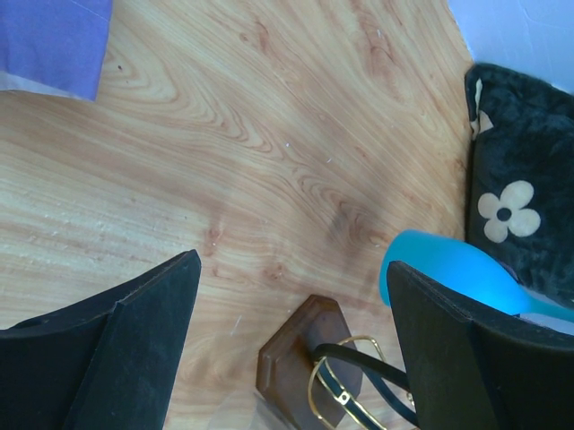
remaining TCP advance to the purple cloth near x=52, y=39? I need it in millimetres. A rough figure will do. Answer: Roughly 107 millimeters.
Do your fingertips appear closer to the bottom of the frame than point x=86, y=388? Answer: No.
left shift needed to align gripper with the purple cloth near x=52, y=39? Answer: yes
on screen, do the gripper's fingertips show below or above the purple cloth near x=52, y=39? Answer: Below.
